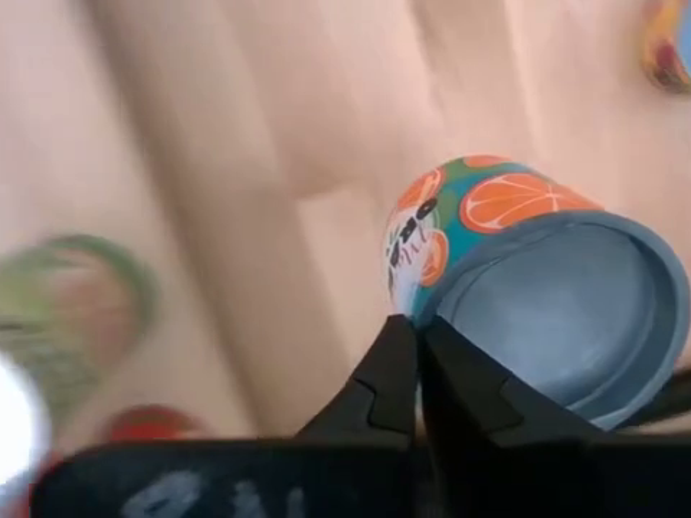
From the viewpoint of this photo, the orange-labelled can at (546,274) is 11.7 cm away.
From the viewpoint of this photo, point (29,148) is 22.1 cm away.
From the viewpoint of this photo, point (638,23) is 24.1 cm away.
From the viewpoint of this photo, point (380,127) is 25.9 cm away.
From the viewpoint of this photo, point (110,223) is 23.1 cm away.
